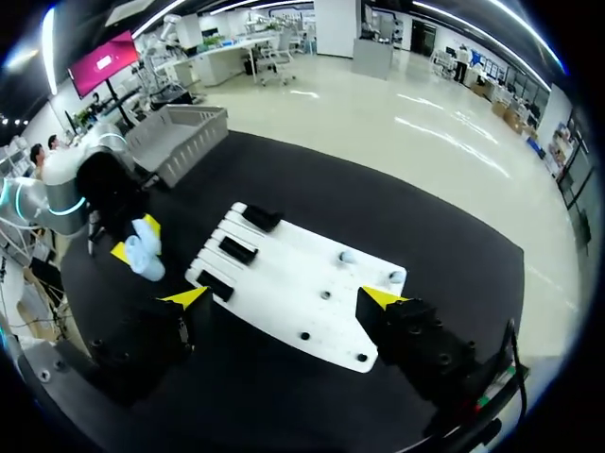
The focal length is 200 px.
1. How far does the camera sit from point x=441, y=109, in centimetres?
Roughly 208.3 centimetres.
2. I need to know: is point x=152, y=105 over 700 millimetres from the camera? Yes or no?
Yes.
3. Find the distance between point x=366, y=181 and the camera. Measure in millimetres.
Roughly 348 millimetres.
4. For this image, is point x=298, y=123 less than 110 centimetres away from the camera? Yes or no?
No.
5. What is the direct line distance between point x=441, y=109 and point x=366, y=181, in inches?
Roughly 128.8 inches.
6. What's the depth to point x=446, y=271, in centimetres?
Roughly 24.1 centimetres.
